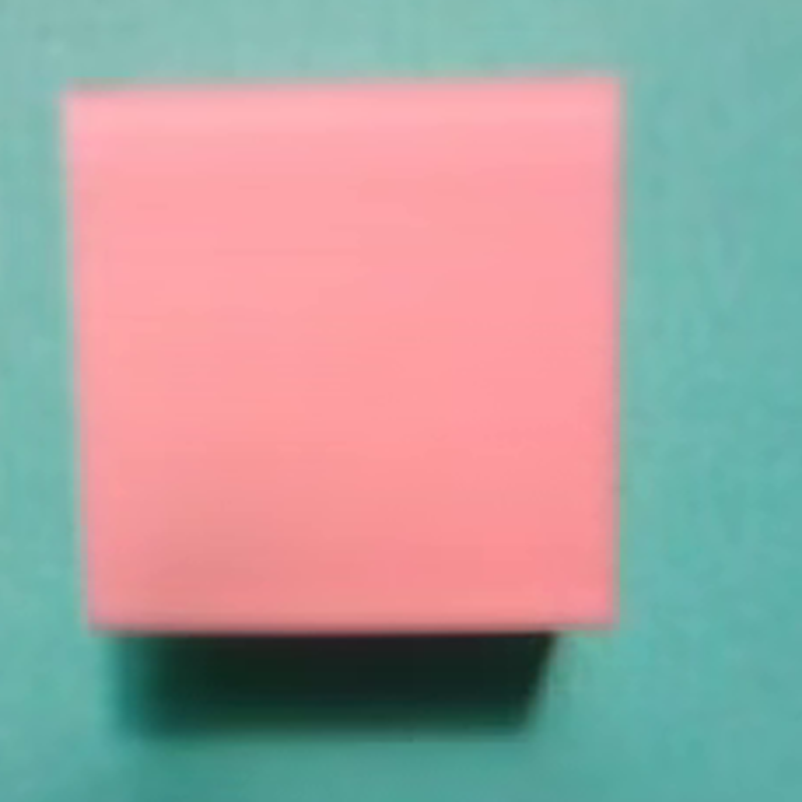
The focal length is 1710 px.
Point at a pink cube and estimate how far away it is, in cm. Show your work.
Pixel: (348, 285)
Endpoints: (340, 84), (353, 630)
Size in the image = √((353 - 340)² + (630 - 84)²) = 546 px
Physical size ≈ 3.0 cm
Depth = focal length × physical size / size in the image = 1710 × 3.0 / 546 = 9.4 cm
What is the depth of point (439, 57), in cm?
12.0
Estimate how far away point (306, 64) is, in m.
0.120
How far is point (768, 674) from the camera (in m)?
0.127
